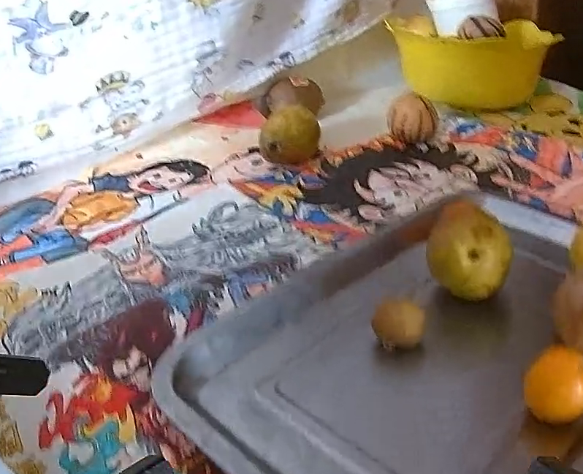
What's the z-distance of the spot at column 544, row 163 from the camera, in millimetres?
457 mm.
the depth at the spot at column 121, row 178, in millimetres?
About 530 mm.
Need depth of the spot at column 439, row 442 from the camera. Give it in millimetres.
Around 225 mm.
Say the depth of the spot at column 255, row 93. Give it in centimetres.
It's about 62.4 cm away.
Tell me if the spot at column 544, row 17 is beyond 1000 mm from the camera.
No
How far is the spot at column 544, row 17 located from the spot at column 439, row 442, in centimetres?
Somewhere around 68.9 cm.
